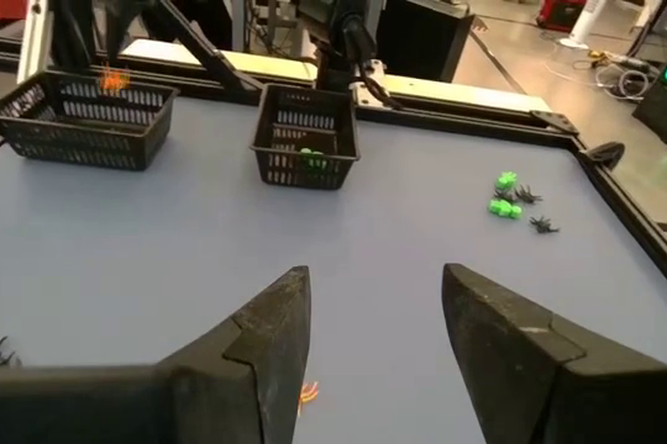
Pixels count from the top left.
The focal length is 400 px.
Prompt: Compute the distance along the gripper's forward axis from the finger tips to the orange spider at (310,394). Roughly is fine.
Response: 119mm more.

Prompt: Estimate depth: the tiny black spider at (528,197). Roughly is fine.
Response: Maybe 490mm.

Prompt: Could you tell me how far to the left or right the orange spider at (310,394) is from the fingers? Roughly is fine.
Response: 28mm to the left, approximately.

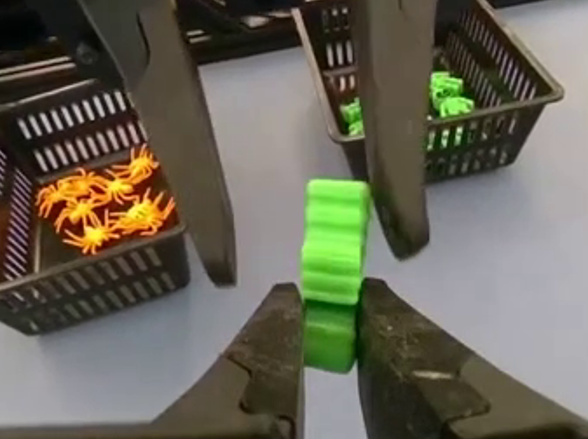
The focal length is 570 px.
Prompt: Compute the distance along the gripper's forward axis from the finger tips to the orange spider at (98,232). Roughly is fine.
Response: 203mm more.

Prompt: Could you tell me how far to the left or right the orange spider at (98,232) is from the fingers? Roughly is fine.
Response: 110mm to the left, approximately.

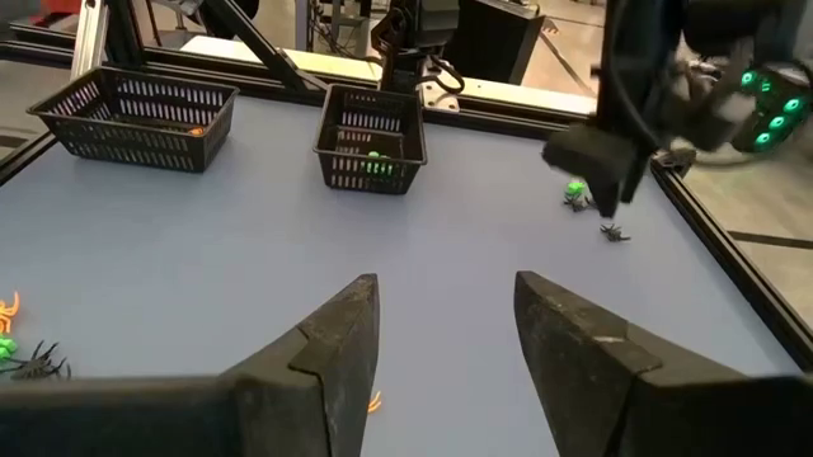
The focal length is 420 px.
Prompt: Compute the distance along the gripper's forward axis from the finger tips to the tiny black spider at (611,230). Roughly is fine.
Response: 334mm more.

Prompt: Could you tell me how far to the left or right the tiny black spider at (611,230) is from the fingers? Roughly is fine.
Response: 219mm to the right, approximately.

